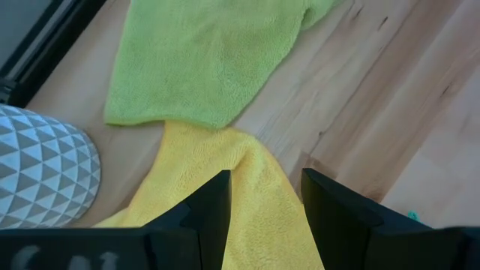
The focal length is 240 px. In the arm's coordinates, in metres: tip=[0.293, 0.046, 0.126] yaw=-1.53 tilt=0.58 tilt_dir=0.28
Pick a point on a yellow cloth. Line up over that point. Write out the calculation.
Yellow cloth: pixel (247, 195)
Where the gripper would land: (273, 185)
Error right in the picture ≈ -0.025 m
Error up in the picture ≈ -0.009 m
Picture right, in the arm's axes = (cos(yaw), sin(yaw)) = (cos(-1.53), sin(-1.53)) = (0.041, -0.999)
Picture up, in the arm's axes = (-sin(yaw), cos(yaw)) = (0.999, 0.041)
Move = error right × picture right + error up × picture up = -0.025 × (0.041, -0.999) + (-0.009) × (0.999, 0.041) = (-0.010, 0.025) m
Goal = tip + move = (0.293, 0.046) + (-0.010, 0.025) = (0.283, 0.071) m
Distance to move = √((-0.010)² + 0.025²) = 0.027 m
Lined up before the move (within 0.02 m)? 0.027 ≥ 0.02, so no
